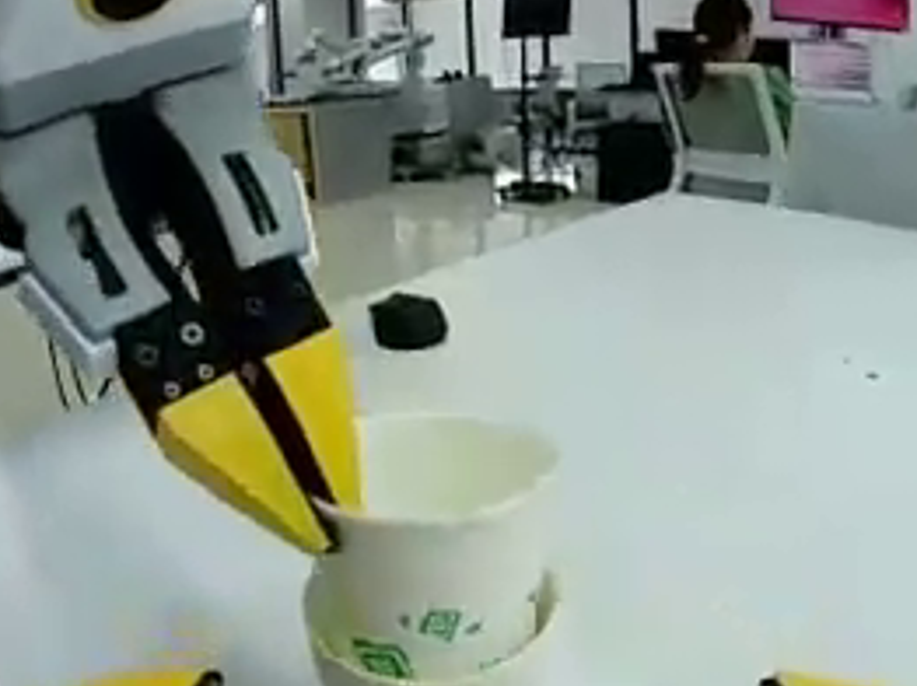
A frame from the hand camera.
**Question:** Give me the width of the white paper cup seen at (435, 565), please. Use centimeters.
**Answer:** About 5.0 cm

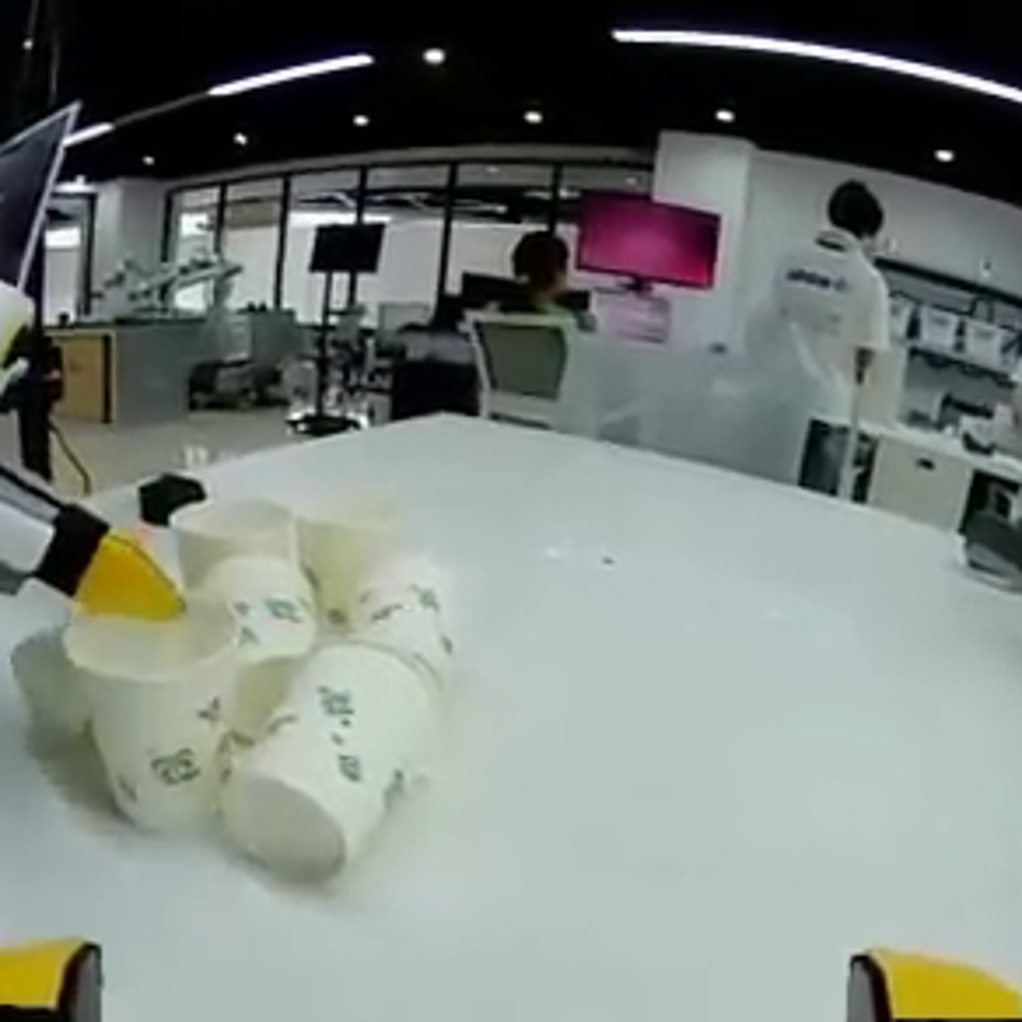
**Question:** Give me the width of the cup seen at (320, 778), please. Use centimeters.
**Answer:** About 5.4 cm

